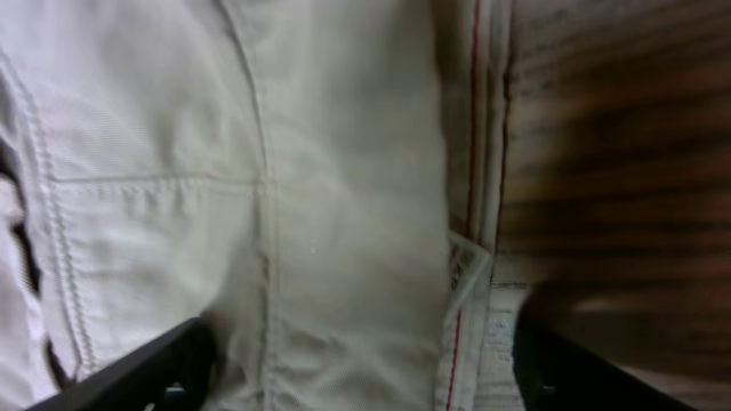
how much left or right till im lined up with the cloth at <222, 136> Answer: left by 33 mm
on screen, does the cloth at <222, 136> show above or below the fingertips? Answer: above
